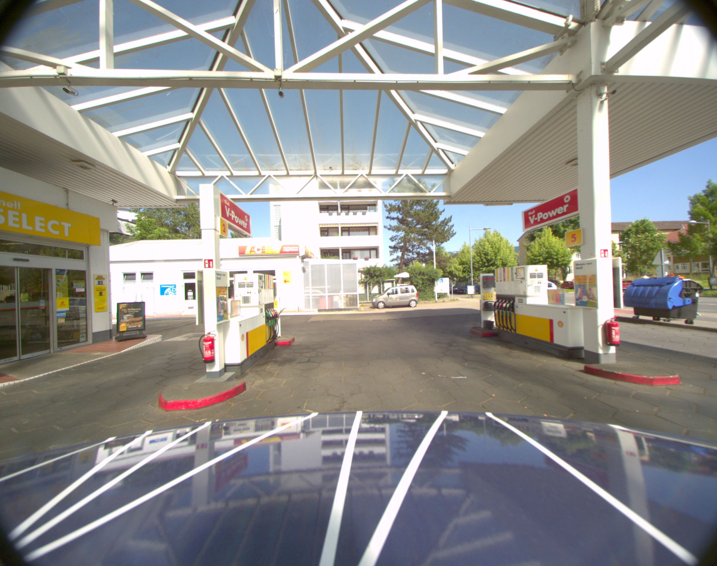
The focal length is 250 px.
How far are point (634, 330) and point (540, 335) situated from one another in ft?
18.1

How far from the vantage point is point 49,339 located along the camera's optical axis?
20.5 ft

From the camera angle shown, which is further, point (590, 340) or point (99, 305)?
point (99, 305)

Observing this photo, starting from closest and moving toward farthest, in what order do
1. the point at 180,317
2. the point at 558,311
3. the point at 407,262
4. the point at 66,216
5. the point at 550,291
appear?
the point at 558,311
the point at 550,291
the point at 66,216
the point at 180,317
the point at 407,262

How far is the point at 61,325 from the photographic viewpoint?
6495 mm

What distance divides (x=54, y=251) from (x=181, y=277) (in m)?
10.1

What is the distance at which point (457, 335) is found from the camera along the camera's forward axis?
8392 millimetres

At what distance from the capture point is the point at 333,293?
68.4 ft

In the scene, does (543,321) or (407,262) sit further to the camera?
(407,262)

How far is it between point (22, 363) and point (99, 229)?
3793mm

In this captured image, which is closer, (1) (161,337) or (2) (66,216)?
(2) (66,216)

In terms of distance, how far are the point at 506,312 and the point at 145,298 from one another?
64.0 feet

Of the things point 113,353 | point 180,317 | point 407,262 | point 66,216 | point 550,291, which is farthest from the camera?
point 407,262

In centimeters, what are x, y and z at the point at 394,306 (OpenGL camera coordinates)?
(257, -150, -1858)

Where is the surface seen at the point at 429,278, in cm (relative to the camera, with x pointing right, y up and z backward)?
(581, 64, -2110)

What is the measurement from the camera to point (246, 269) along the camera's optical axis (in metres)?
16.0

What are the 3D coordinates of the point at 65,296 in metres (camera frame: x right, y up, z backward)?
(-7.84, -0.29, -6.70)

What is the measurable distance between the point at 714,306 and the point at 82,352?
29.3 metres

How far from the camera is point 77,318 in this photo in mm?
7317

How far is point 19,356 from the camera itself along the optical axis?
6728mm

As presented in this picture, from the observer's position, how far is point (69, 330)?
7189 mm

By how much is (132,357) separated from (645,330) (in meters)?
15.3

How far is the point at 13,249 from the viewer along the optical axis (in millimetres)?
6467
